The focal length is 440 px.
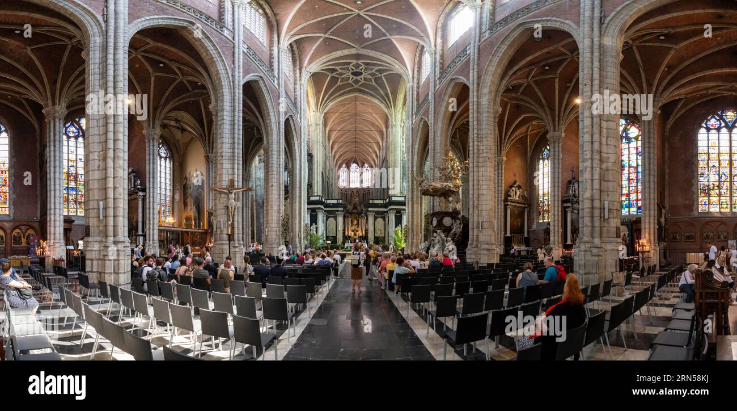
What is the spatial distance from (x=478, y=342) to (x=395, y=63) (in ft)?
102

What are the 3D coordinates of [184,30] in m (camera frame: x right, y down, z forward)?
(-7.50, -7.13, 17.86)

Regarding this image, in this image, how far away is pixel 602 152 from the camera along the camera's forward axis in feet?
45.1

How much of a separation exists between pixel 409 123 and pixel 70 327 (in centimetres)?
2993

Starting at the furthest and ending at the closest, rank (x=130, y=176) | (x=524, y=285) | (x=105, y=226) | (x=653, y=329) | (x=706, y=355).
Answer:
(x=130, y=176), (x=105, y=226), (x=524, y=285), (x=653, y=329), (x=706, y=355)

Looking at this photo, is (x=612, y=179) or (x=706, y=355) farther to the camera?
(x=612, y=179)

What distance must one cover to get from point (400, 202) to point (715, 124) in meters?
29.2

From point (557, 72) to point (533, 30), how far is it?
714 centimetres

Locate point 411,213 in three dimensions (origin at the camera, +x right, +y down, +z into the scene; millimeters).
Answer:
(3299, 582, 33312)

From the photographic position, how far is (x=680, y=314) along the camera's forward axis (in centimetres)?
662

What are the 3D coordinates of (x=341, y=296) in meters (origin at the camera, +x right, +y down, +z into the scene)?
(-0.78, 2.59, 12.48)

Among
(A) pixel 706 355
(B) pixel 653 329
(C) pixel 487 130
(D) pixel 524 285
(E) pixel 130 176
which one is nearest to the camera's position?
(A) pixel 706 355

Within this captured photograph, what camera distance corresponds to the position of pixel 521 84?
1045 inches

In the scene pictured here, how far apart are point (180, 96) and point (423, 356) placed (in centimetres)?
2632

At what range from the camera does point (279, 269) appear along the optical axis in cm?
1130

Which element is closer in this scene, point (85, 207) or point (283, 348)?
point (283, 348)

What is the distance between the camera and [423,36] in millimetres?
28875

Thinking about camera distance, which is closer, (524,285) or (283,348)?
(283,348)

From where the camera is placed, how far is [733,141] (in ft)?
86.4

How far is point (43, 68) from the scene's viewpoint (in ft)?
68.7

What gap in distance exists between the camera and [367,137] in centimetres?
6519

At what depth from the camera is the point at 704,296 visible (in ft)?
21.4

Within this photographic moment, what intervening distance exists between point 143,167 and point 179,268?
2383cm
